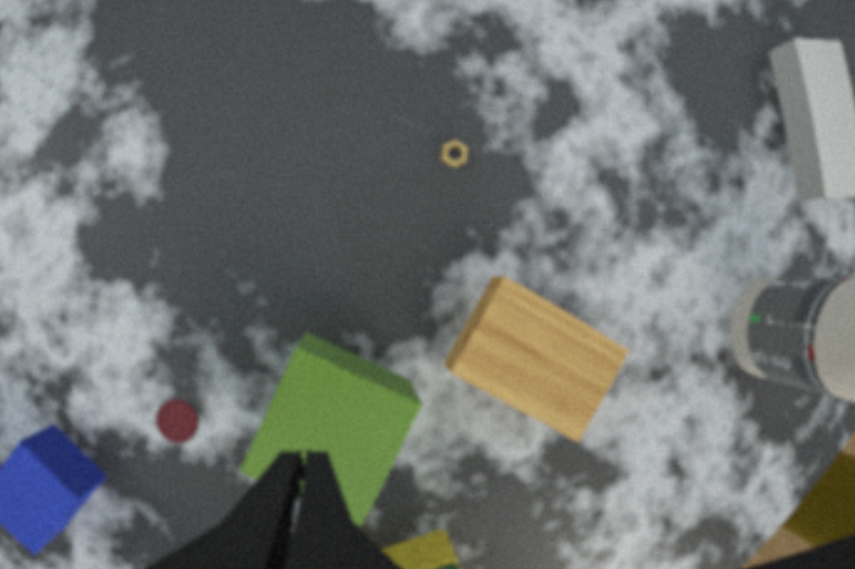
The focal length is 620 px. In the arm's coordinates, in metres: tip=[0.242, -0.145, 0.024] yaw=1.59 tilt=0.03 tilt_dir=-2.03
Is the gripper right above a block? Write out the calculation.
Block: at (339, 418)
Where the gripper would land: (315, 421)
Gap right in the image ≈ 0.008 m
Gap up in the image ≈ 0.001 m
Image right, in the arm's axes = (cos(yaw), sin(yaw)) = (cos(1.59), sin(1.59)) = (-0.019, 1.000)
Image up, in the arm's axes = (-sin(yaw), cos(yaw)) = (-1.000, -0.019)
Move = gap right · image right + gap up · image up = 0.008 · (-0.019, 1.000) + 0.001 · (-1.000, -0.019) = (-0.001, 0.008) m
Target = tip + move = (0.242, -0.145) + (-0.001, 0.008) = (0.241, -0.137) m
Length of the move = √((-0.001)² + 0.008²) = 0.008 m
Lined up (within 0.02 m)? 0.008 < 0.02, so yes
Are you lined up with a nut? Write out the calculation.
Nut: at (461, 150)
Where the gripper would land: (315, 421)
Gap right in the image ≈ 0.059 m
Gap up in the image ≈ 0.099 m
Image right, in the arm's axes = (cos(yaw), sin(yaw)) = (cos(1.59), sin(1.59)) = (-0.019, 1.000)
Image up, in the arm's axes = (-sin(yaw), cos(yaw)) = (-1.000, -0.019)
Move = gap right · image right + gap up · image up = 0.059 · (-0.019, 1.000) + 0.099 · (-1.000, -0.019) = (-0.100, 0.057) m
Target = tip + move = (0.242, -0.145) + (-0.100, 0.057) = (0.142, -0.088) m
Length of the move = √((-0.100)² + 0.057²) = 0.115 m
Lined up (within 0.02 m)? 0.115 ≥ 0.02, so no
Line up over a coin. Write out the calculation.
Coin: at (177, 421)
Where the gripper would land: (315, 421)
Gap right in the image ≈ -0.062 m
Gap up in the image ≈ -0.012 m
Image right, in the arm's axes = (cos(yaw), sin(yaw)) = (cos(1.59), sin(1.59)) = (-0.019, 1.000)
Image up, in the arm's axes = (-sin(yaw), cos(yaw)) = (-1.000, -0.019)
Move = gap right · image right + gap up · image up = -0.062 · (-0.019, 1.000) + (-0.012) · (-1.000, -0.019) = (0.013, -0.062) m
Target = tip + move = (0.242, -0.145) + (0.013, -0.062) = (0.255, -0.207) m
Length of the move = √(0.013² + (-0.062)²) = 0.063 m
Lined up already (within 0.02 m)? 0.063 ≥ 0.02, so no
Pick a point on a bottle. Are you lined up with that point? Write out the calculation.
Bottle: at (838, 336)
Where the gripper would land: (315, 421)
Gap right in the image ≈ 0.189 m
Gap up in the image ≈ 0.023 m
Image right, in the arm's axes = (cos(yaw), sin(yaw)) = (cos(1.59), sin(1.59)) = (-0.019, 1.000)
Image up, in the arm's axes = (-sin(yaw), cos(yaw)) = (-1.000, -0.019)
Move = gap right · image right + gap up · image up = 0.189 · (-0.019, 1.000) + 0.023 · (-1.000, -0.019) = (-0.027, 0.189) m
Target = tip + move = (0.242, -0.145) + (-0.027, 0.189) = (0.215, 0.044) m
Length of the move = √((-0.027)² + 0.189²) = 0.191 m
Lined up (within 0.02 m)? 0.191 ≥ 0.02, so no
